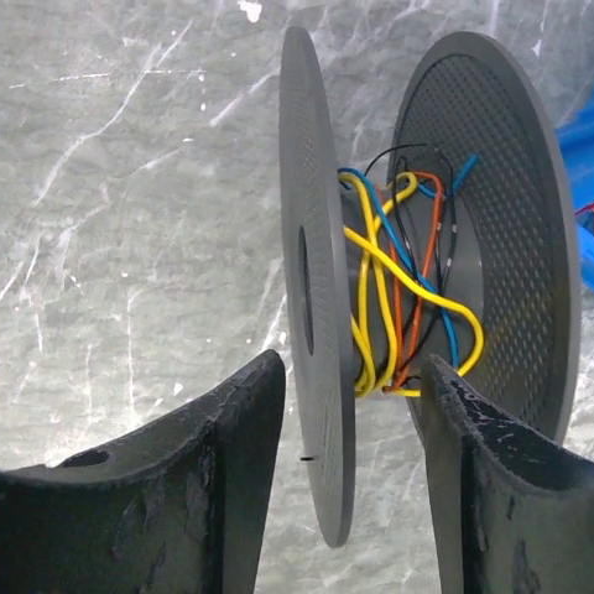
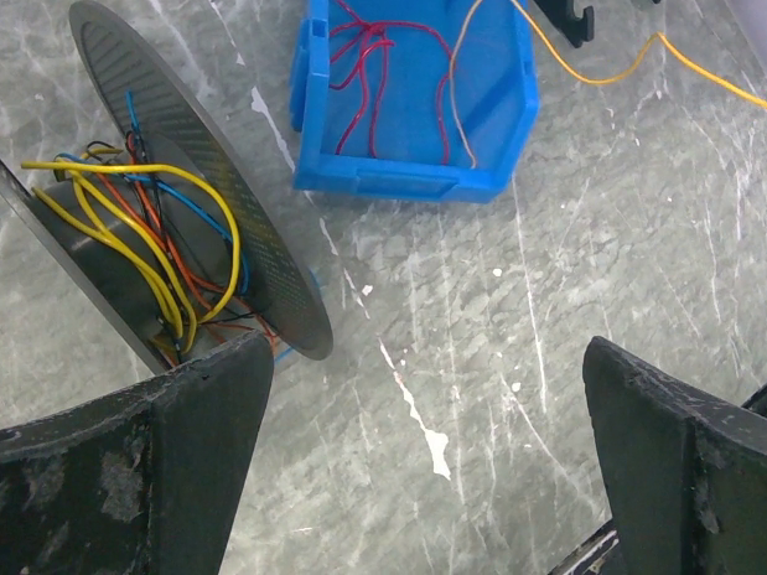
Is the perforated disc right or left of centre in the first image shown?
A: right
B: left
A
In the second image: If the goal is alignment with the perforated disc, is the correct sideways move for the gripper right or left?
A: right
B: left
B
